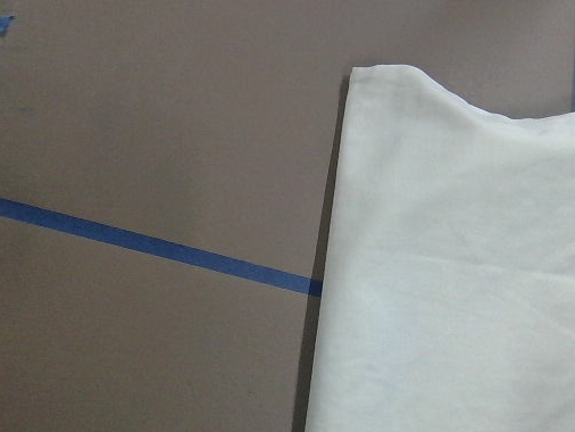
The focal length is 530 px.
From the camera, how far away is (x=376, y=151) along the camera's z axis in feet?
1.155

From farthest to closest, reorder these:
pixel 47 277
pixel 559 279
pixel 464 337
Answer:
1. pixel 559 279
2. pixel 464 337
3. pixel 47 277

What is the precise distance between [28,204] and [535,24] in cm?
38.2

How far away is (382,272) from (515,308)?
0.094 meters

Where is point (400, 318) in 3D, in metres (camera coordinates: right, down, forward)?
(0.069, 0.063, 0.328)

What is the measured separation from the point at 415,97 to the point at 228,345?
8.20 inches

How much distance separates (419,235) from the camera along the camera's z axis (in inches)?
13.58

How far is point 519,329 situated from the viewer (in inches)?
13.63

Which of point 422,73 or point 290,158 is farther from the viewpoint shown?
point 422,73

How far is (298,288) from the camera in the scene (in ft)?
1.047

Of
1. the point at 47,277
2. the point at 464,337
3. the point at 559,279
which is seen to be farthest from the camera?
the point at 559,279

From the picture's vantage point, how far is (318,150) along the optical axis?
34.3 cm

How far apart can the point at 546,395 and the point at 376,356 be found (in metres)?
0.114

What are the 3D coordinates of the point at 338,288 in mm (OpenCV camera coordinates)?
(31, 44, 324)

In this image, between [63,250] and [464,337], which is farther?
[464,337]

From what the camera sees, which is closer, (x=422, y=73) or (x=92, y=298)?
(x=92, y=298)

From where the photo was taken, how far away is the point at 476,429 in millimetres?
319

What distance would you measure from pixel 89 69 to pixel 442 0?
25.7 cm

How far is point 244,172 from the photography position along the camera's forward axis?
328 millimetres

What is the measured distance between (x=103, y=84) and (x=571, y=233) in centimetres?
32.7

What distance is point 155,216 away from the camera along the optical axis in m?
0.309

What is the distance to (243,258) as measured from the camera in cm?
31.5

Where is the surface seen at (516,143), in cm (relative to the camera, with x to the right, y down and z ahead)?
(16.1, -5.1, 38.0)
